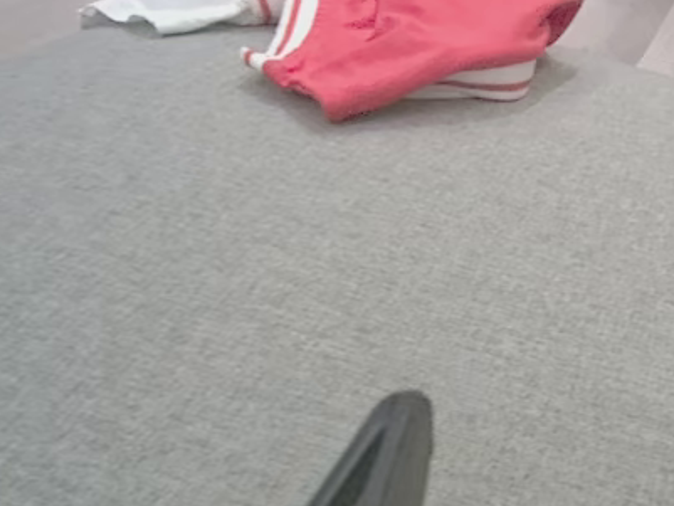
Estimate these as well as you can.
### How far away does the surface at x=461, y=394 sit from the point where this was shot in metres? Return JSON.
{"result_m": 0.222}

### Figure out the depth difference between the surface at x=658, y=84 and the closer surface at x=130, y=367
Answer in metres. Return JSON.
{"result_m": 0.191}

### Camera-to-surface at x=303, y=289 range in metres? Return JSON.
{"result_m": 0.258}

